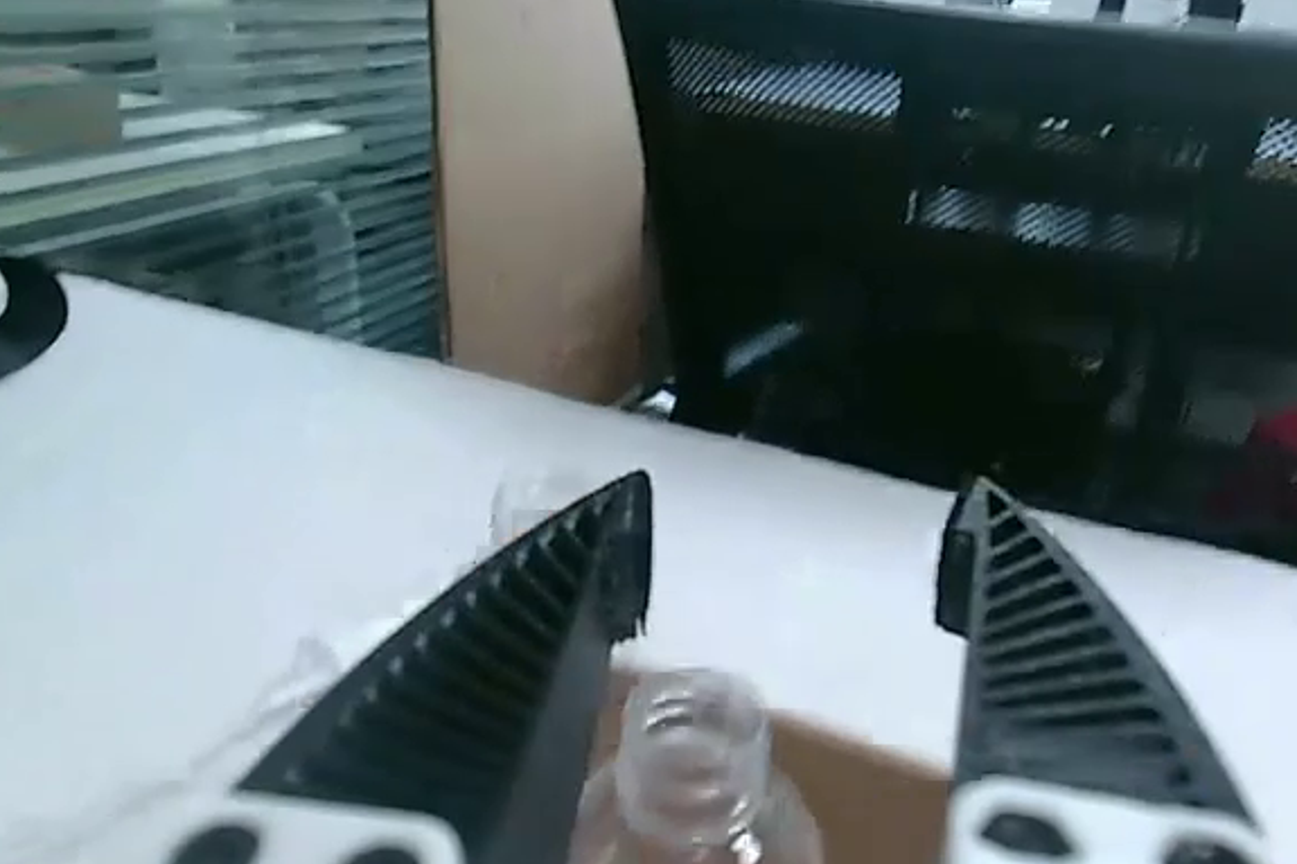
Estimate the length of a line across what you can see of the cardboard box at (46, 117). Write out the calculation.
Real span ≈ 5.9 cm
Edge pixels: (46, 66), (46, 152)
Apparent span = 152 - 66 = 86 px
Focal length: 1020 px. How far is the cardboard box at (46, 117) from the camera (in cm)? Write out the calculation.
Distance = focal length * real span / apparent span = 1020 * 5.9 / 86 = 70.0 cm
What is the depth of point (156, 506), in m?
0.408
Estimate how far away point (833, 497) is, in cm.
43.8
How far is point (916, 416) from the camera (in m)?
0.585
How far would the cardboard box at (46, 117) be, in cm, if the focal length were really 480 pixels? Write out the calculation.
Distance = focal length * real span / apparent span = 480 * 5.9 / 86 = 32.9 cm
